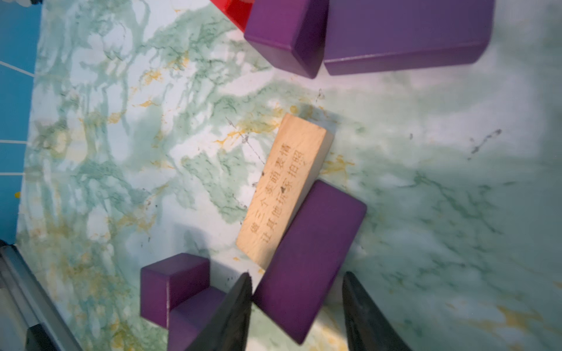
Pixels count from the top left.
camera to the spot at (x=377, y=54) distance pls 8.6 cm
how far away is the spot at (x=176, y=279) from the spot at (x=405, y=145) 14.6 cm
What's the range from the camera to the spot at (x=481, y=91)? 8.2 cm
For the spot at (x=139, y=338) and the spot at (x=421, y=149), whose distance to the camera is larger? the spot at (x=139, y=338)
